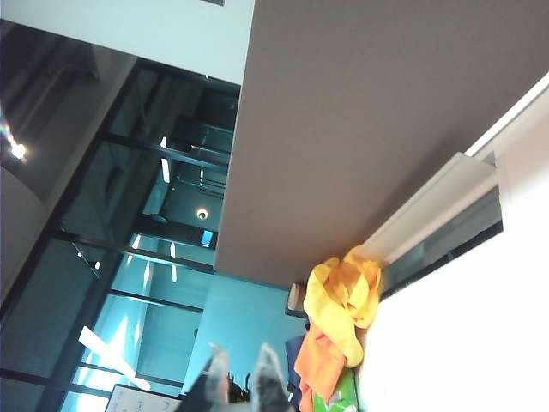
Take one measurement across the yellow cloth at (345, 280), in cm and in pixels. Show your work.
Physical size ~ 19.4 cm
Endpoints: (332, 341), (353, 248)
Size in pixels = sqrt((353 - 332)**2 + (341 - 248)**2) = 95 px
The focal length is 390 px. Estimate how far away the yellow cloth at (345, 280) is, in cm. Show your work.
Depth = focal length * physical size / size in pixels = 390 * 19.4 / 95 = 79.6 cm
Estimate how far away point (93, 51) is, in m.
3.823
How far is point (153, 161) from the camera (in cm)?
577.7
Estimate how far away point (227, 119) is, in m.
5.480
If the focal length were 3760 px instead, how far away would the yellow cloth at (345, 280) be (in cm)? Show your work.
Depth = focal length * physical size / size in pixels = 3760 * 19.4 / 95 = 767.8 cm
